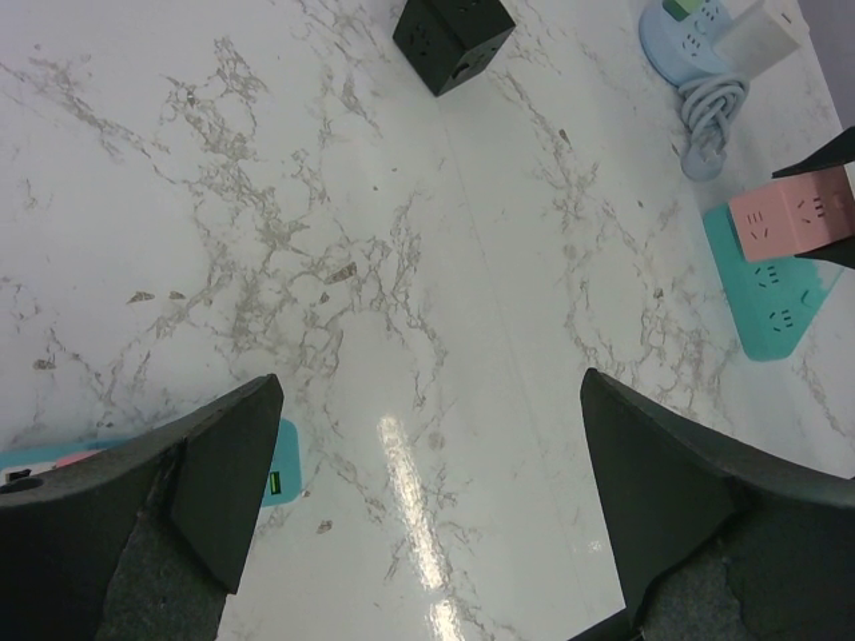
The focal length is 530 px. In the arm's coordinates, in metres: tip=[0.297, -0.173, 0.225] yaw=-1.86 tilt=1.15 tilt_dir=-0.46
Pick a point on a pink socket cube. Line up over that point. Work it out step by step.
Pink socket cube: pixel (796, 214)
Where the gripper would land: (323, 423)
Gap right in the image: about 0.335 m
Gap up in the image: about 0.154 m
Image right, in the arm's axes = (cos(yaw), sin(yaw)) = (cos(-1.86), sin(-1.86)) = (-0.285, -0.958)
Image up, in the arm's axes = (-sin(yaw), cos(yaw)) = (0.958, -0.285)
Move = gap right * image right + gap up * image up = 0.335 * (-0.285, -0.958) + 0.154 * (0.958, -0.285) = (0.052, -0.365) m
Goal = tip + move = (0.297, -0.173) + (0.052, -0.365) = (0.349, -0.538) m
Length of the move = sqrt(0.052^2 + (-0.365)^2) = 0.369 m
Lined up to begin with (within 0.02 m)? 0.369 >= 0.02, so no
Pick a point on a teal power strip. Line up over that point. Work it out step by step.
Teal power strip: pixel (776, 297)
Where the gripper would land: (323, 423)
Gap right in the image: about 0.396 m
Gap up in the image: about 0.114 m
Image right, in the arm's axes = (cos(yaw), sin(yaw)) = (cos(-1.86), sin(-1.86)) = (-0.285, -0.958)
Image up, in the arm's axes = (-sin(yaw), cos(yaw)) = (0.958, -0.285)
Move = gap right * image right + gap up * image up = 0.396 * (-0.285, -0.958) + 0.114 * (0.958, -0.285) = (-0.004, -0.412) m
Goal = tip + move = (0.297, -0.173) + (-0.004, -0.412) = (0.293, -0.585) m
Length of the move = sqrt((-0.004)^2 + (-0.412)^2) = 0.412 m
Lined up to begin with (within 0.02 m)? 0.412 >= 0.02, so no
